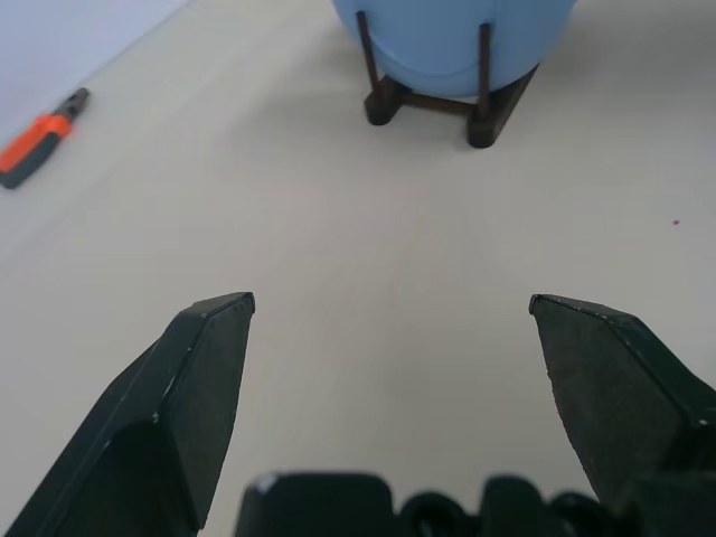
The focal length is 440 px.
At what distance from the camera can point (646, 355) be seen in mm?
68

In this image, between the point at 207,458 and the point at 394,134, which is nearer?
the point at 207,458

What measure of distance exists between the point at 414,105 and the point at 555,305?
32.4cm

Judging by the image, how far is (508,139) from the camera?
341mm

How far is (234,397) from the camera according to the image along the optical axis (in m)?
0.09

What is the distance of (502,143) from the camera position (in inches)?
13.39

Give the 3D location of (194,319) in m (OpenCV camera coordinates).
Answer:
(-0.028, 0.008, 0.075)

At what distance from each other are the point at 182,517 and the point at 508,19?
0.967 ft

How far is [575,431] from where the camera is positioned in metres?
0.08

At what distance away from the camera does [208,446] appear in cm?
7.1

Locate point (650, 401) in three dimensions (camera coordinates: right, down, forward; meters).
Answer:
(0.043, 0.019, 0.064)

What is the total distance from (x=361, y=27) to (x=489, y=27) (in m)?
0.09

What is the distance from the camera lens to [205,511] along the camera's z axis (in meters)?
0.07

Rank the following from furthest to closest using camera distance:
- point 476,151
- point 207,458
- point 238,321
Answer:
point 476,151 > point 238,321 > point 207,458

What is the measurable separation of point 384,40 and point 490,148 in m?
0.11

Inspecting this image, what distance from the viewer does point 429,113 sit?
0.37 meters

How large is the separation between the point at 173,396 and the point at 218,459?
2.1 cm

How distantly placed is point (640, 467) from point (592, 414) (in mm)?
13

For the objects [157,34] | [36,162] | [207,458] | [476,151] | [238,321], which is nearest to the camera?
[207,458]

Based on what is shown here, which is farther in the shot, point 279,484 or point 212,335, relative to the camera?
point 212,335

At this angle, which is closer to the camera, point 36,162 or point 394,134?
point 394,134

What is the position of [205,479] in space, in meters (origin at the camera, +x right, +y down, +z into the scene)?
(-0.024, 0.033, 0.070)

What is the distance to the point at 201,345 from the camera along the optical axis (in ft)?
0.23
